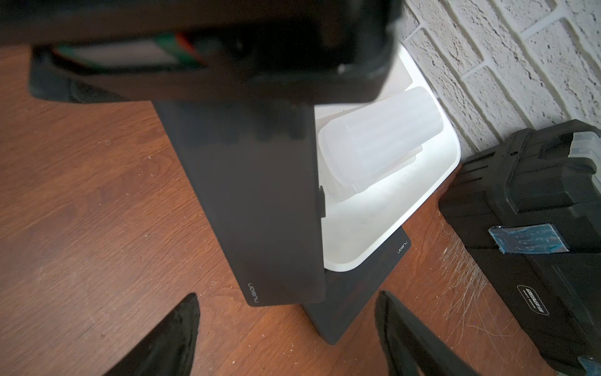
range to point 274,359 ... 9.9 inches.
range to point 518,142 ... 14.5 inches.
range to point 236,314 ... 9.7 inches.
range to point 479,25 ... 14.6 inches.
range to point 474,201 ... 13.8 inches.
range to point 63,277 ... 8.0 inches.
